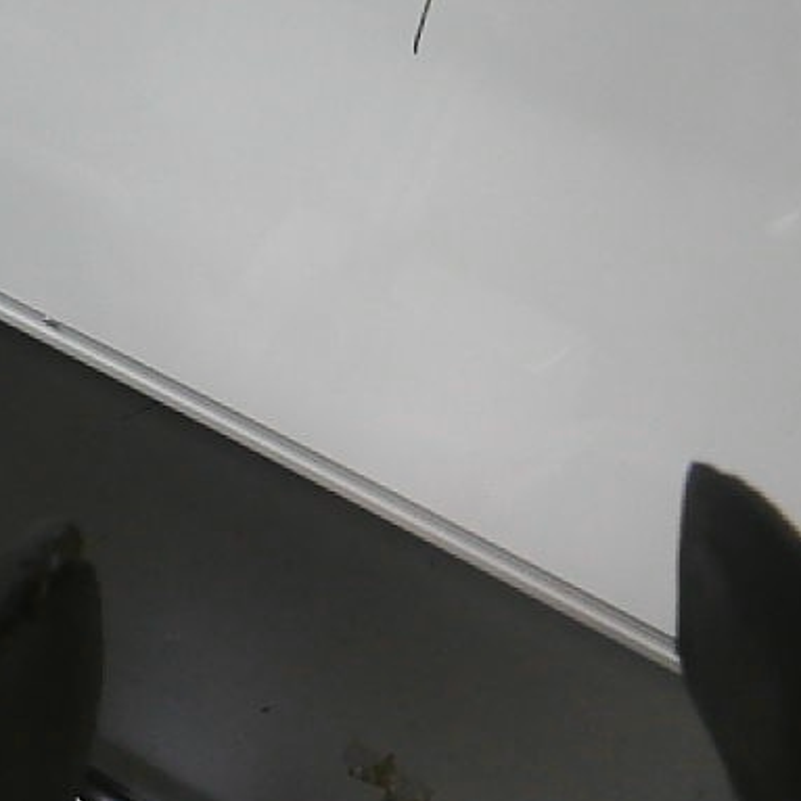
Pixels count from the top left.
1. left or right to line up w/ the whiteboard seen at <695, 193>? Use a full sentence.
The whiteboard seen at <695, 193> lies to the gripper's right.
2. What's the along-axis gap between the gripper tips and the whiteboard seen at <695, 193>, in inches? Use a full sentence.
The forward offset of the whiteboard seen at <695, 193> from the gripper's fingertips along the approach axis is 11.0 in.
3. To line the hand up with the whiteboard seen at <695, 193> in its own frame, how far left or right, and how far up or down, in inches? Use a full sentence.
Aligning the claw with the whiteboard seen at <695, 193> in the gripper's own frame takes 4.5 in right and 1.0 in down.
